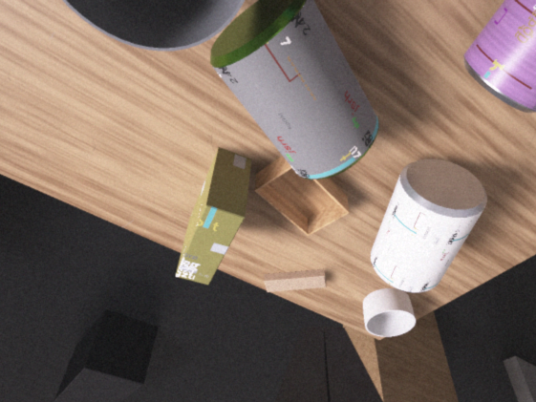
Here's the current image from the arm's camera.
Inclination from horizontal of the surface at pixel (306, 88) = 21 degrees
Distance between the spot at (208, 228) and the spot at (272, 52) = 6 in
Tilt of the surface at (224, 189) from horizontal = 90 degrees
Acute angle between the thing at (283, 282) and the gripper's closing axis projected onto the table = 8 degrees
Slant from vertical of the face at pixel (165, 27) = 2 degrees
